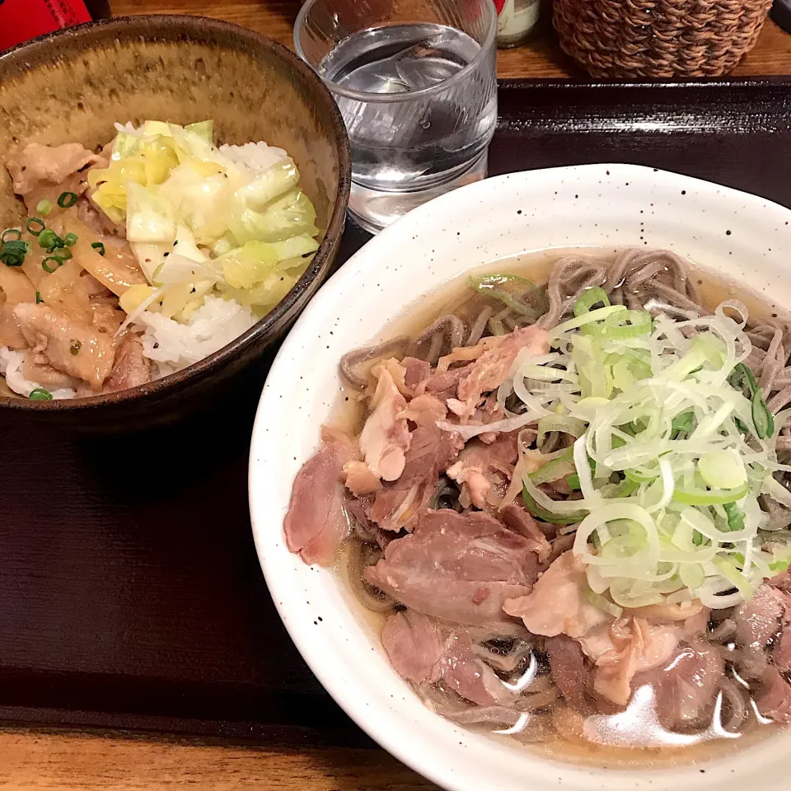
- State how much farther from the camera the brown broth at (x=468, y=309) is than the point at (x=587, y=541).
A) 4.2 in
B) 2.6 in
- B) 2.6 in
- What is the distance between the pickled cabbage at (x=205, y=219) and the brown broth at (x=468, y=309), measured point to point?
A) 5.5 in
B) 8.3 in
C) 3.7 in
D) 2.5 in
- C) 3.7 in
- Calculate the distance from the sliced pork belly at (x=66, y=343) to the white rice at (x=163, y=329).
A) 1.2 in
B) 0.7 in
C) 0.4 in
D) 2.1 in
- A) 1.2 in
